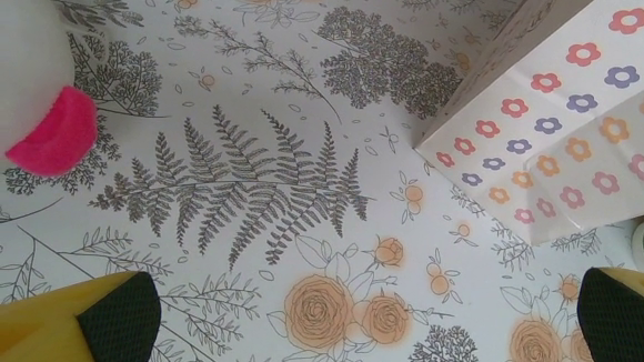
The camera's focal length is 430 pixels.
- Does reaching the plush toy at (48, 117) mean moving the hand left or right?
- Left
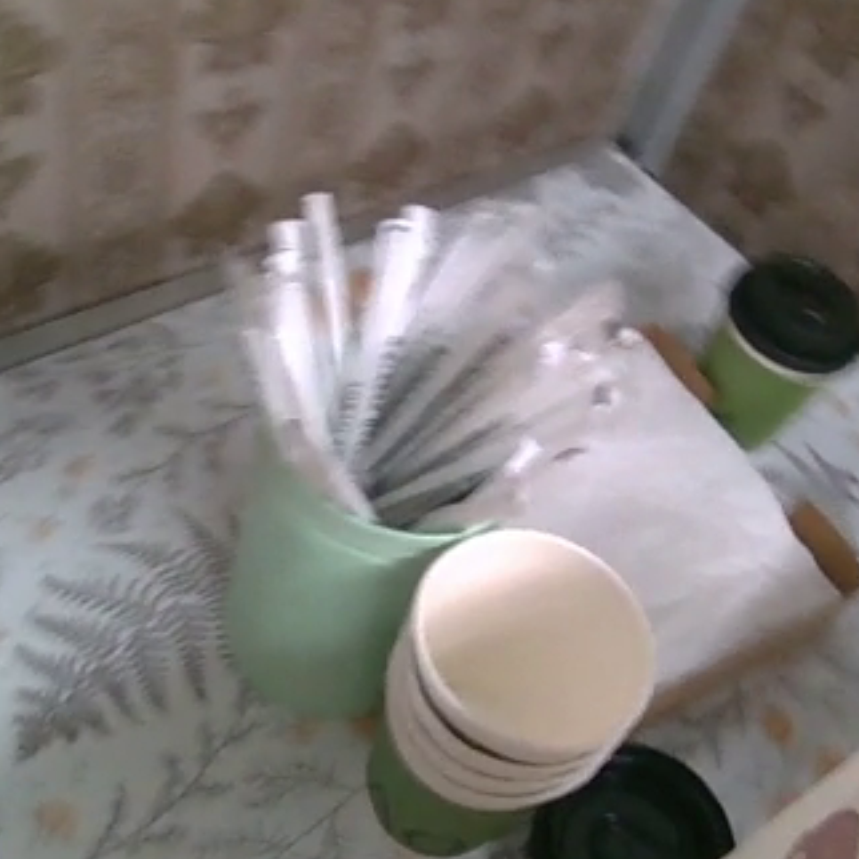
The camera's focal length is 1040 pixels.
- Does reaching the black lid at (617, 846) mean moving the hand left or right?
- Right
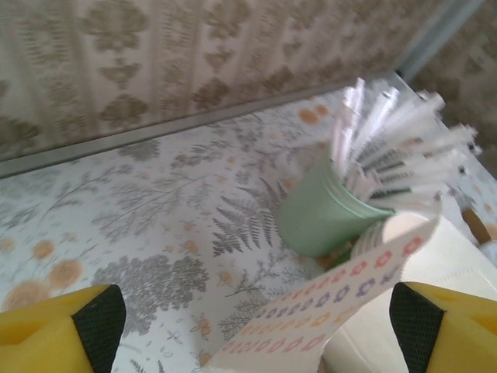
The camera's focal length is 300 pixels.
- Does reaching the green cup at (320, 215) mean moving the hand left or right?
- Right
